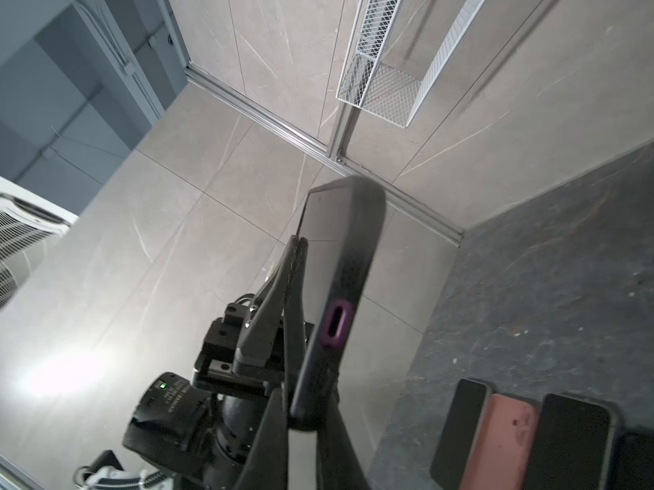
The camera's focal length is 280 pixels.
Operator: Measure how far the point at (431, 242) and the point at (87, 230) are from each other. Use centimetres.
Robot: 96.2
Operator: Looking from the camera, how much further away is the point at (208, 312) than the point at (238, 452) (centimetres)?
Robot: 50.2
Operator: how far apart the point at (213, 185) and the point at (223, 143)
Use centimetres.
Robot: 13.2
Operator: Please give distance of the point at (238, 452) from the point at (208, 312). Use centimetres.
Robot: 56.1
